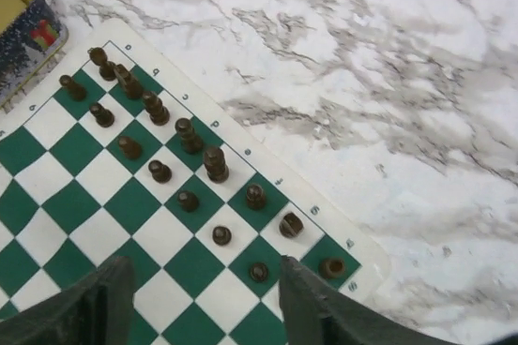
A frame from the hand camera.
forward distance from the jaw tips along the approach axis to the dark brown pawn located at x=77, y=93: 9.0 inches
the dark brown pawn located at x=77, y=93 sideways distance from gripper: Left 4.7 inches
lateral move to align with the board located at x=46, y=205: Left 5.6 inches
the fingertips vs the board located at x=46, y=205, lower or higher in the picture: Lower
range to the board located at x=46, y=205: 13.8 inches
